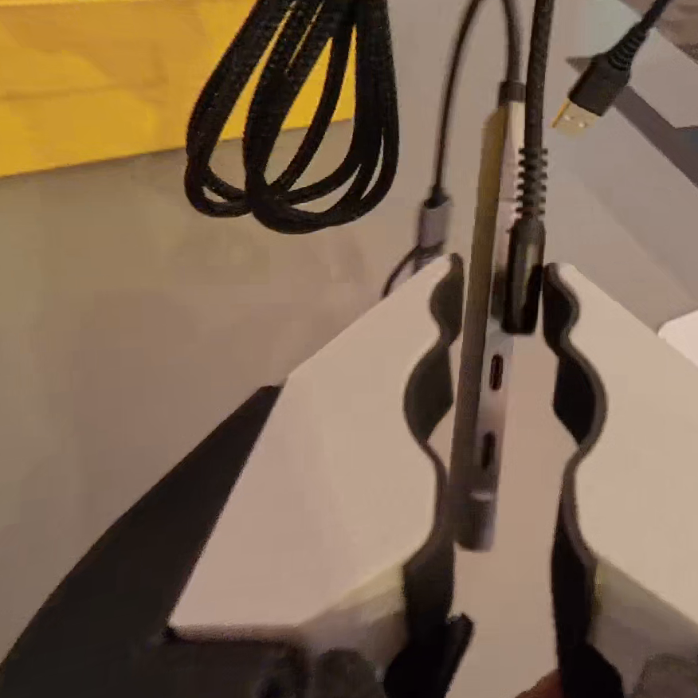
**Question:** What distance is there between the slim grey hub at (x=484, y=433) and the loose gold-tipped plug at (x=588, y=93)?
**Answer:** 0.141 metres

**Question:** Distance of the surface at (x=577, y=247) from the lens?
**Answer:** 0.422 metres

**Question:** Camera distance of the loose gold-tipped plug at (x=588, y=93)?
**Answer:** 0.214 metres

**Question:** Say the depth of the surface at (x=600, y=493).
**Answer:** 0.073 metres

